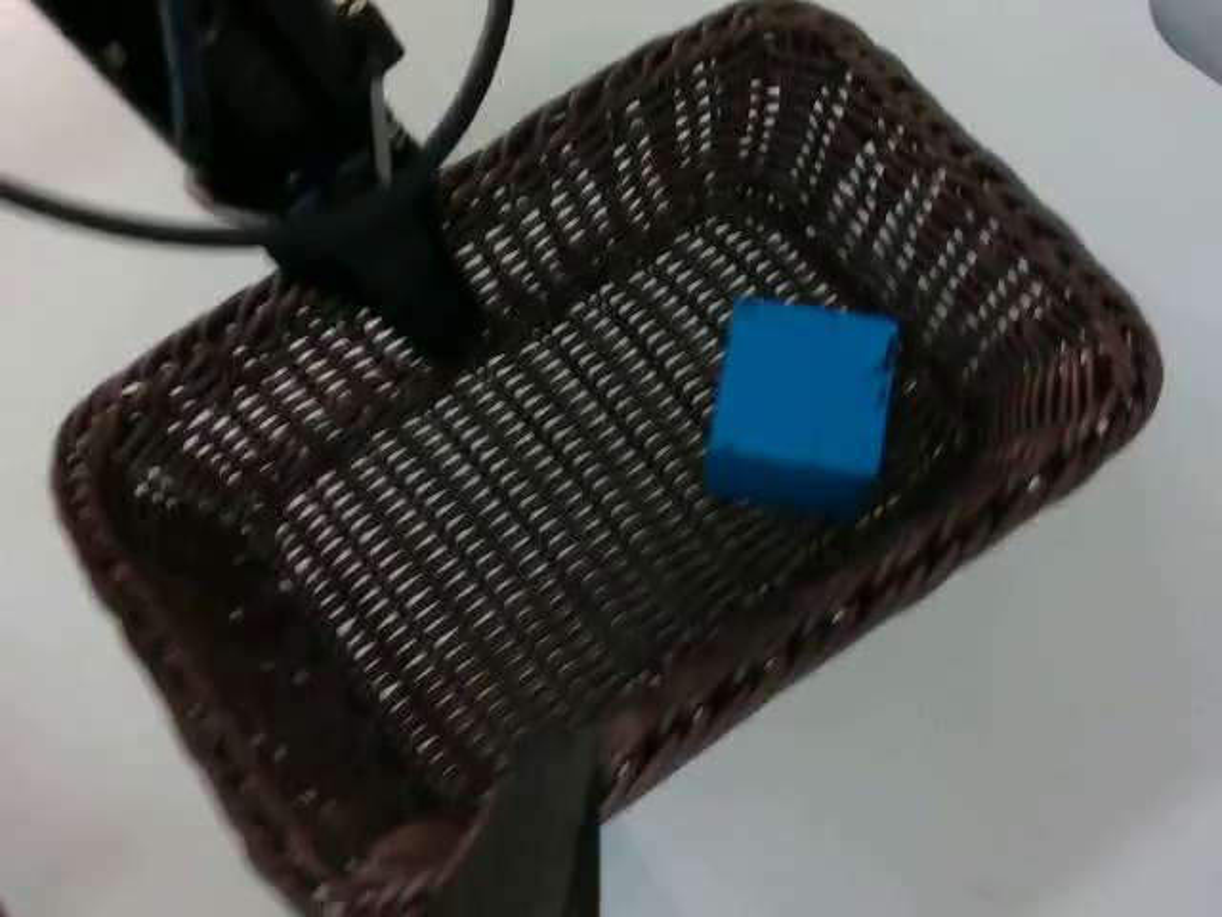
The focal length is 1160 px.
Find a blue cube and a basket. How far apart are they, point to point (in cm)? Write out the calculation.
Blue cube: at (802, 405), depth ≈ 36.0 cm
Basket: at (1070, 287), depth ≈ 36.1 cm
Difference in the image plane ≈ 8.9 cm
Depth difference = 36.1 - 36.0 = 0.1 cm
Total distance = sqrt(difference in the image plane^2 + depth difference^2) = sqrt(8.9^2 + 0.1^2) = 8.9 cm
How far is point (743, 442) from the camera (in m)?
0.360
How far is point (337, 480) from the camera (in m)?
0.486
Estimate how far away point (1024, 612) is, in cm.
48.4
